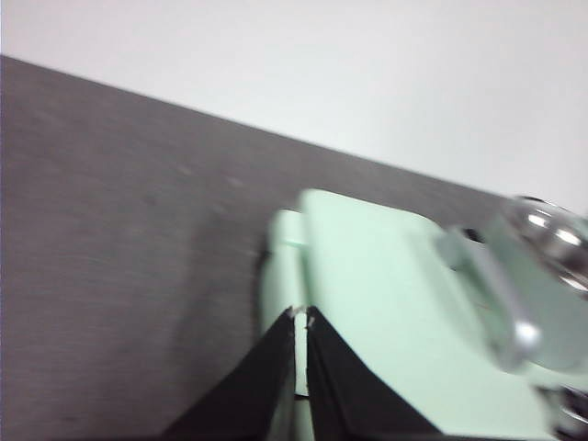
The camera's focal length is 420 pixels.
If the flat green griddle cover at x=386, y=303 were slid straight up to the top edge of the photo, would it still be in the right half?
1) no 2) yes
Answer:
2)
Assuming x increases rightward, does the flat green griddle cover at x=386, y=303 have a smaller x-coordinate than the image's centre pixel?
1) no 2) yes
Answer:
1)
